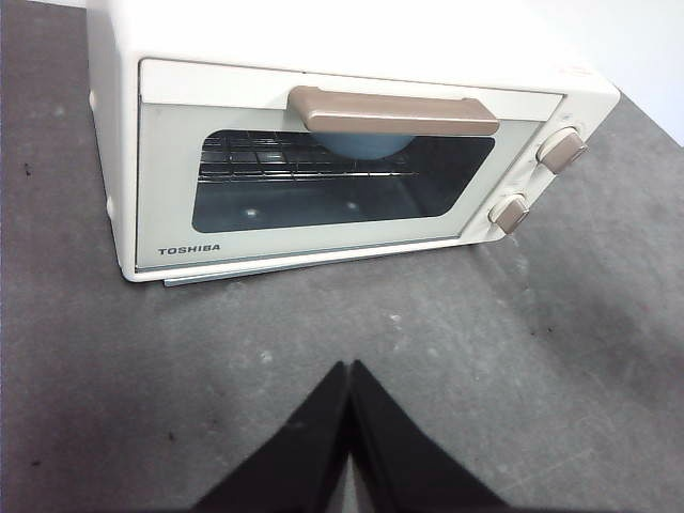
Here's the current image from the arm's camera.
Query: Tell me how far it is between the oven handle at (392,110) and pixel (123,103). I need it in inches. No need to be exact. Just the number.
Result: 5
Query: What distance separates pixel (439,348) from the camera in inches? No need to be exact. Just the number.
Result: 17
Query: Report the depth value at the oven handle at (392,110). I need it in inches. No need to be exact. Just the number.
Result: 11
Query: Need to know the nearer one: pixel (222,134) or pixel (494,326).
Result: pixel (222,134)
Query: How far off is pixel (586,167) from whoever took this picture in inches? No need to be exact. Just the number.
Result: 30
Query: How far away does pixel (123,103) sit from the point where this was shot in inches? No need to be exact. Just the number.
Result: 9
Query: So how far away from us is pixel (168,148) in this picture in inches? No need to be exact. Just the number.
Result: 10
